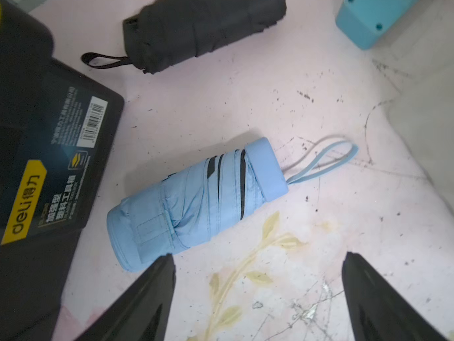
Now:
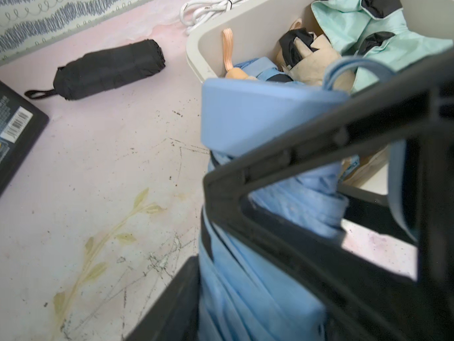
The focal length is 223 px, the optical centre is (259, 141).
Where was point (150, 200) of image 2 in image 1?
[283, 229]
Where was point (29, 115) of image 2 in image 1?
[104, 104]
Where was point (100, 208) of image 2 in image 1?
[219, 236]
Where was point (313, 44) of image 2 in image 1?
out of view
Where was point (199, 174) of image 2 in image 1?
[347, 196]
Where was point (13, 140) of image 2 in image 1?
[92, 144]
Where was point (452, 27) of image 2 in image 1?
out of view
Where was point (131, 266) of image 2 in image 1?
[272, 314]
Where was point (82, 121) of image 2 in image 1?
[169, 105]
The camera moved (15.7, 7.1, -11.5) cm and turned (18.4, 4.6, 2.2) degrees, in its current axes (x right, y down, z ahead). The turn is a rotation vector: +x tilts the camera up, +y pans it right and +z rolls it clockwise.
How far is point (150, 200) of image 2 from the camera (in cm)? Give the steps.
Match in image 1: (283, 229)
Lens distortion: small, but non-square pixels can throw off triangulation
Depth ≈ 29.8 cm
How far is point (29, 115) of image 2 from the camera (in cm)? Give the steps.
Match in image 1: (104, 104)
Lens distortion: small
With the camera's turn undone = (104, 104) rotated by (-18.4, -4.6, -2.2) degrees = (75, 183)
Shift in y = 183 - 115 = 68 px
Pixels from centre = 183 - 141 = 42 px
Depth = (focal length × move down - pixels from centre × move ahead) / shift = (223 × 7.1 - 42 × (-11.5)) / 68 = (1583.3 - (-483)) / 68 = 2066.3 / 68 = 30.4 cm
